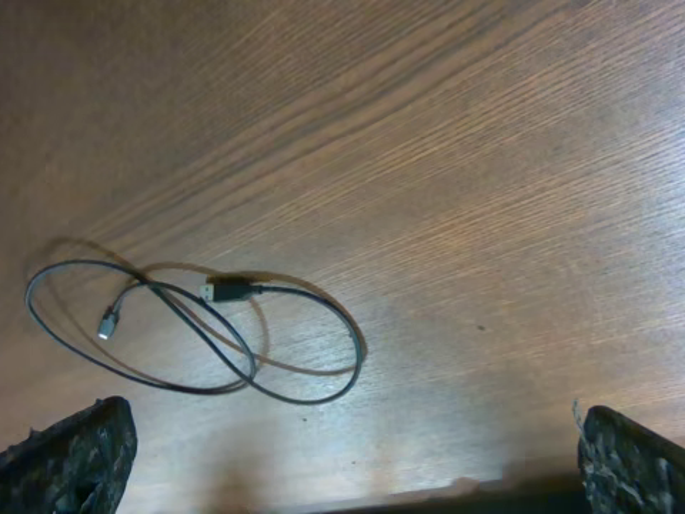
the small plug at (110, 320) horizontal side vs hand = left
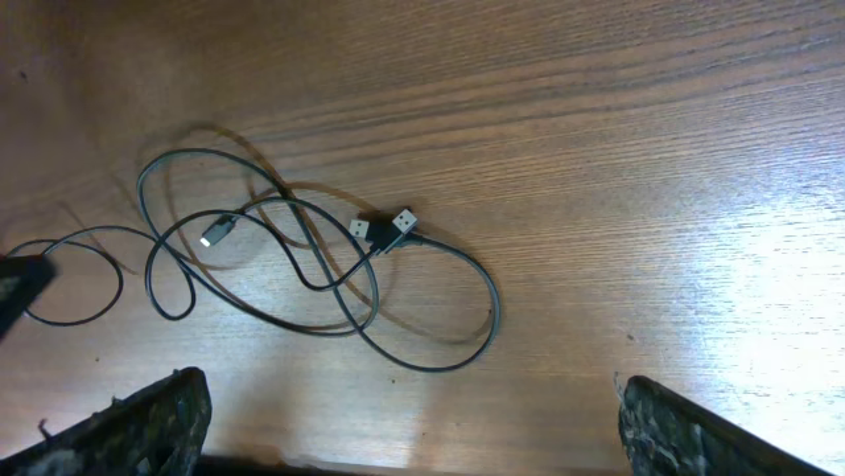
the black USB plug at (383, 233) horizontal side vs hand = left
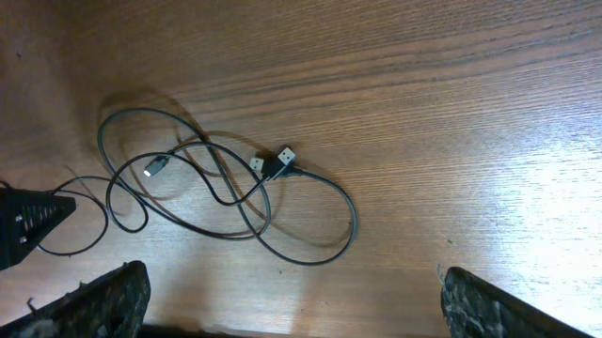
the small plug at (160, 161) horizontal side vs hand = left
